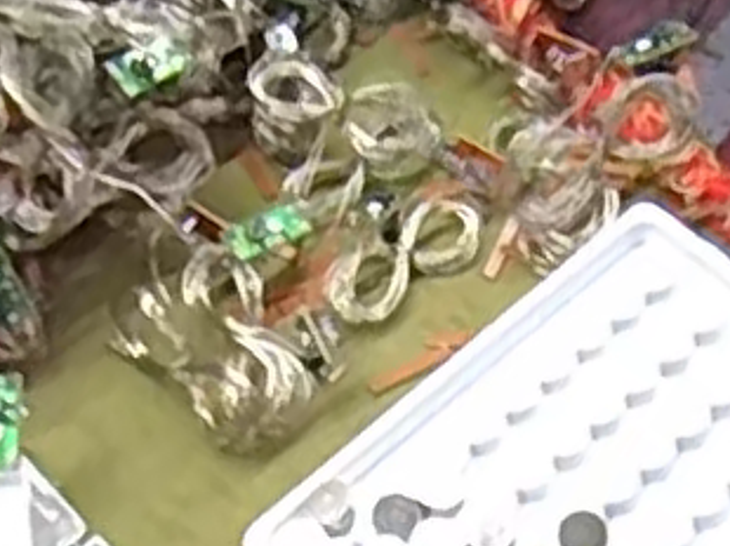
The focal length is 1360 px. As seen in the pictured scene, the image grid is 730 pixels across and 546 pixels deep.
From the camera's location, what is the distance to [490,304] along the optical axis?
0.344 metres

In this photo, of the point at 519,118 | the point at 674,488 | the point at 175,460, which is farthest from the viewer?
the point at 519,118

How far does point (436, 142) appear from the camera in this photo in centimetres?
35.9

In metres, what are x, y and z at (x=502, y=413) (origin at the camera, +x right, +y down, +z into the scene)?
(0.032, 0.032, 0.312)

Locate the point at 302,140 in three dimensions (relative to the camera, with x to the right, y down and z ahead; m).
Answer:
(-0.017, -0.036, 0.375)

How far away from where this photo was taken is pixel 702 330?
1.038 feet

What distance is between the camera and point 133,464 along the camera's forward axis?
331 mm

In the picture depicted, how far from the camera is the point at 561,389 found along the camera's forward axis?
1.030ft

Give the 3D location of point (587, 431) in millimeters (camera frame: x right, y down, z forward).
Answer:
(51, 36, 307)

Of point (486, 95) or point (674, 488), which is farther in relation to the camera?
point (486, 95)

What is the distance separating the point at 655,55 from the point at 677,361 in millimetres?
84

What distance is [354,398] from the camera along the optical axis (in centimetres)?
33.4

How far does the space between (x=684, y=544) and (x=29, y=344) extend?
0.166m

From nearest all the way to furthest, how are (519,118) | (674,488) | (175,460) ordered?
1. (674,488)
2. (175,460)
3. (519,118)

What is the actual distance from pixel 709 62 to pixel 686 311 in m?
0.075

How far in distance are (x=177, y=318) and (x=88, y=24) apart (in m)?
0.073

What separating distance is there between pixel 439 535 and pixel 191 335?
3.33 inches

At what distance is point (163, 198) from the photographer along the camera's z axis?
0.345 meters

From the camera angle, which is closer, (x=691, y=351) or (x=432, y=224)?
(x=691, y=351)

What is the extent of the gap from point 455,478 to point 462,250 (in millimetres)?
69

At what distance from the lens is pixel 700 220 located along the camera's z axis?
344 mm

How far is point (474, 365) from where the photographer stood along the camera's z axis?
0.321 meters
